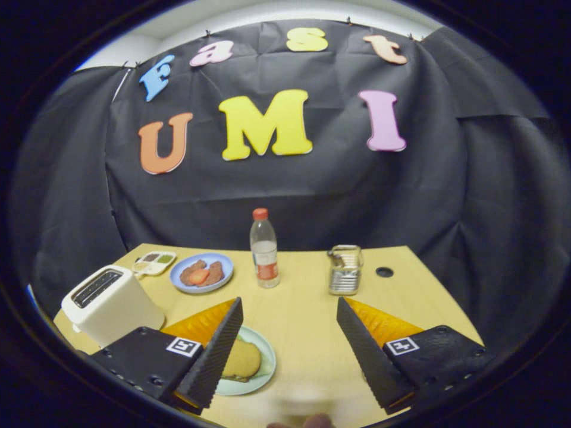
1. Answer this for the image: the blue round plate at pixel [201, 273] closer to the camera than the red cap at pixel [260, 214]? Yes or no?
no
